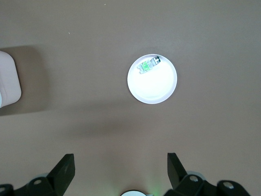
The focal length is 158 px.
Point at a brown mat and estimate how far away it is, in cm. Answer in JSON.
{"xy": [82, 60], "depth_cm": 59.9}
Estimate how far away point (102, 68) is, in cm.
60.2
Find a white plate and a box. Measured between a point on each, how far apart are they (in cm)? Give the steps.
White plate: at (155, 87), depth ≈ 60.5 cm
Box: at (7, 77), depth ≈ 54.4 cm
Gap in the image plane ≈ 52.1 cm
Depth gap = 60.5 - 54.4 = 6.1 cm
Straight-line distance = √(gap in the image plane² + depth gap²) = √(52.1² + 6.1²) = 52.5 cm
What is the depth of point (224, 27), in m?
0.568
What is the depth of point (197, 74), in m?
0.598
